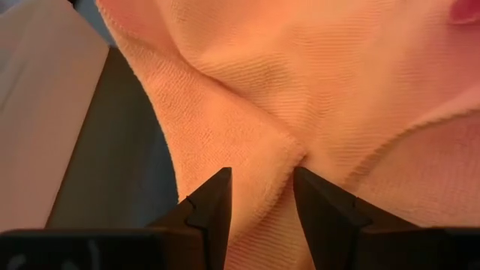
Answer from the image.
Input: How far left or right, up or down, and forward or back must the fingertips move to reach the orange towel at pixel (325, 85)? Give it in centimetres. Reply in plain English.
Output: Reaching the orange towel at pixel (325, 85) means the fingers travel 3.4 cm to the right, 3.7 cm up and 3.4 cm forward.
